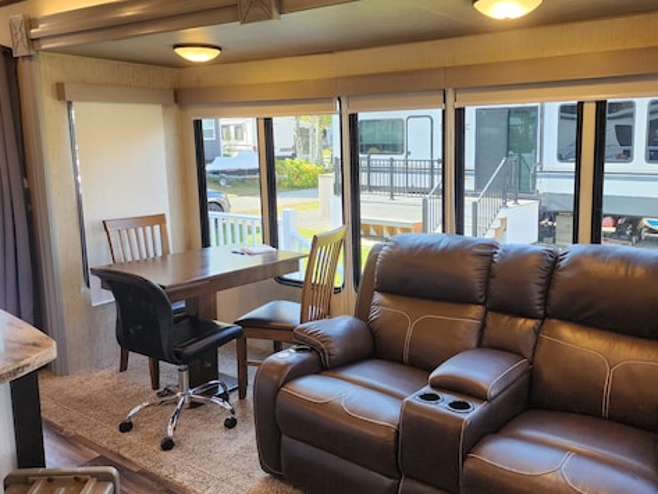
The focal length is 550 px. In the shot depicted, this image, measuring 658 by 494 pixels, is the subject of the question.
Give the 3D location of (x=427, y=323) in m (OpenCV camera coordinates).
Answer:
(0.51, 0.39, 2.85)

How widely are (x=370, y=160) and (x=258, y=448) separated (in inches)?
82.9

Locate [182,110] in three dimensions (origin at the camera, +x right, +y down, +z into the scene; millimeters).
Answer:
(-1229, -1159, 4765)

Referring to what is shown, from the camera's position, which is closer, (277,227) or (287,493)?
(287,493)

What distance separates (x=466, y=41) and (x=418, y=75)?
0.36 meters

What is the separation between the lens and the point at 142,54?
3996mm

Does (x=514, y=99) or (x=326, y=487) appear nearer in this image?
(x=326, y=487)

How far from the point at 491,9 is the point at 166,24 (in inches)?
68.7

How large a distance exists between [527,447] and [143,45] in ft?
10.4

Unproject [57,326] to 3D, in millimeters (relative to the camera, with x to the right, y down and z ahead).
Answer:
(-1918, 558, 4135)

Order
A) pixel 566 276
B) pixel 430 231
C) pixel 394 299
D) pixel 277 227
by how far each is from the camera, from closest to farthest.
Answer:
pixel 566 276 → pixel 394 299 → pixel 430 231 → pixel 277 227

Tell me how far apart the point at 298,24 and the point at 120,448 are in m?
2.47

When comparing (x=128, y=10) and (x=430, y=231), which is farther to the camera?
(x=430, y=231)

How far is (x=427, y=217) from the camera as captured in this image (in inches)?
150

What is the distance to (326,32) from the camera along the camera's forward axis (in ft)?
10.4

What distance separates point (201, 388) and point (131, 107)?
2244 mm

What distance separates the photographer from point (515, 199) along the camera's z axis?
11.2 feet

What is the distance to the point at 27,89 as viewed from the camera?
12.9 feet

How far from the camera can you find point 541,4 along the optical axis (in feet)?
8.10

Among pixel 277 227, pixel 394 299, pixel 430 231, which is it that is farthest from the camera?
pixel 277 227

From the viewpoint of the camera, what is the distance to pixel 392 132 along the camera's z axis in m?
3.83

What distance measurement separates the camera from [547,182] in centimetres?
324

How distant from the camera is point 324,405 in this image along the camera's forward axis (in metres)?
2.46
